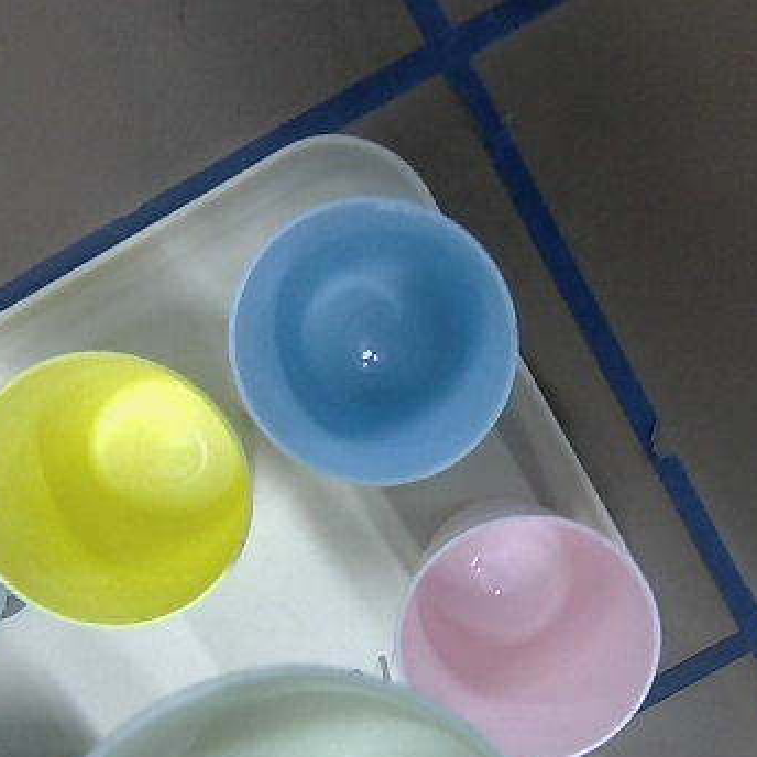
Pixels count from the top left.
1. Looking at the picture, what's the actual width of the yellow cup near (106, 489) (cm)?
7.6 cm
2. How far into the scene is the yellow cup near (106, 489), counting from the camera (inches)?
13.7 in
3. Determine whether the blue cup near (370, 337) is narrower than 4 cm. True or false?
false
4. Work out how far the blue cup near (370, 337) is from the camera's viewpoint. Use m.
0.350 m
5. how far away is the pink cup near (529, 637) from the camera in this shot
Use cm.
36.3 cm
